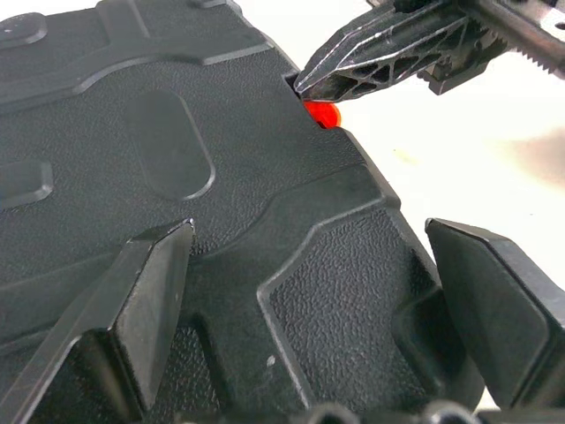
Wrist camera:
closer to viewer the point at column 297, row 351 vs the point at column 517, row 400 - The point at column 517, row 400.
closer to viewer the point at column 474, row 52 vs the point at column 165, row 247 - The point at column 165, row 247.
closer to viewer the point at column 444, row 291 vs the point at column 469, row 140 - The point at column 444, row 291.
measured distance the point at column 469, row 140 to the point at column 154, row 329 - 20 cm.
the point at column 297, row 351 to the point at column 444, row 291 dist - 4 cm.
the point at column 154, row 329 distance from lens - 7 cm.
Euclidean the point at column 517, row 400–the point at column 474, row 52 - 12 cm.
